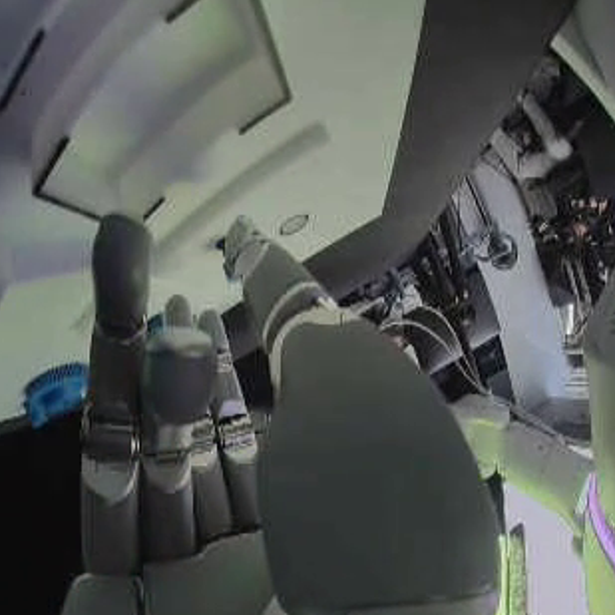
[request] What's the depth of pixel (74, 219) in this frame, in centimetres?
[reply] Looks like 7.9 cm.
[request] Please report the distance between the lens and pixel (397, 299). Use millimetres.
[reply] Estimated at 1372 mm.
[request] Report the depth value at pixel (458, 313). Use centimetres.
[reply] Approximately 60.1 cm.
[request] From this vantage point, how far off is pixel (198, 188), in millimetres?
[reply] Depth: 109 mm.
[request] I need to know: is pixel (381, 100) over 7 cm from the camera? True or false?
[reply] True.
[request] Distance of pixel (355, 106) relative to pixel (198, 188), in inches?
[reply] Close to 3.1 in.
